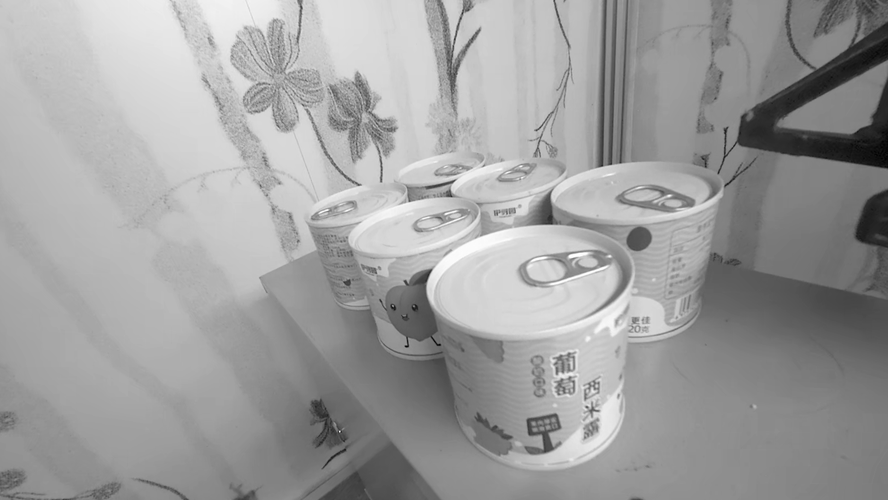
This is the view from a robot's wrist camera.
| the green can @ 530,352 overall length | 96 mm. |
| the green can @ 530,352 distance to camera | 113 mm. |
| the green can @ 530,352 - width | 65 mm. |
